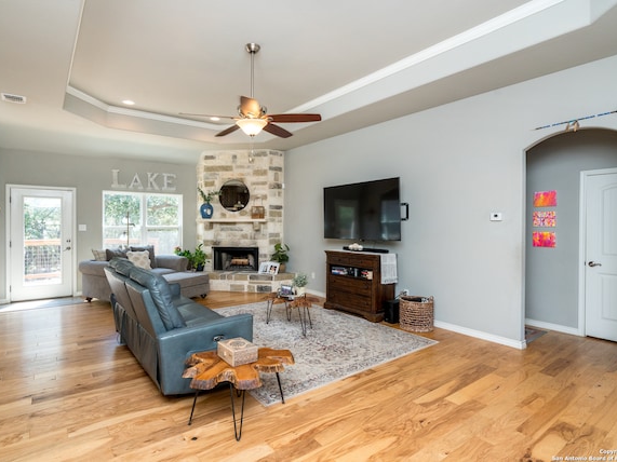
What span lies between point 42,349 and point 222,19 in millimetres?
3820

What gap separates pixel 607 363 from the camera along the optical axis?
3457 millimetres

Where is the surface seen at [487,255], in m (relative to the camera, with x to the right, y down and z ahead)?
(2.10, 0.29, 4.16)

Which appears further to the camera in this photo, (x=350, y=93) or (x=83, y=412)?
(x=350, y=93)

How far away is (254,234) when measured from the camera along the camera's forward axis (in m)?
7.23

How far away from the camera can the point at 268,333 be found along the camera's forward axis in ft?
13.9

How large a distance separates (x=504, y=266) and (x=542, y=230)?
1143mm

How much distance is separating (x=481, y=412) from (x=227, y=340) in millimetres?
1890

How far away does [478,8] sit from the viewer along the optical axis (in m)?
3.01

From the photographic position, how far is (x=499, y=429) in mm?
2342

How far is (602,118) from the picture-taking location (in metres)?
3.28

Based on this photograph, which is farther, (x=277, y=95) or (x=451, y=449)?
(x=277, y=95)

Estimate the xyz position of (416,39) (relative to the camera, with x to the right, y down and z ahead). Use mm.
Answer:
(1062, -1890, 3478)

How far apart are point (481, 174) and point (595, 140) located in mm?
1371

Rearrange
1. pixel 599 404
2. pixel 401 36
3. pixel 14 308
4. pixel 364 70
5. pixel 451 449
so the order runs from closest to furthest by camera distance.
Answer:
pixel 451 449, pixel 599 404, pixel 401 36, pixel 364 70, pixel 14 308

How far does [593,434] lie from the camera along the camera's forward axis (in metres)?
2.29

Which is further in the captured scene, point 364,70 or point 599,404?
point 364,70

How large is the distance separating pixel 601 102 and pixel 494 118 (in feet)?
3.14

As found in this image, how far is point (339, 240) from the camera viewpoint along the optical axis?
614 centimetres

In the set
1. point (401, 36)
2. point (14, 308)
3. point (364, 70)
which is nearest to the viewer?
point (401, 36)

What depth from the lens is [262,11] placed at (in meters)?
2.94

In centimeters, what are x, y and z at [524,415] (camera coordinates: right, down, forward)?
(152, 130, 251)

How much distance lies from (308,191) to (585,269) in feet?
14.1
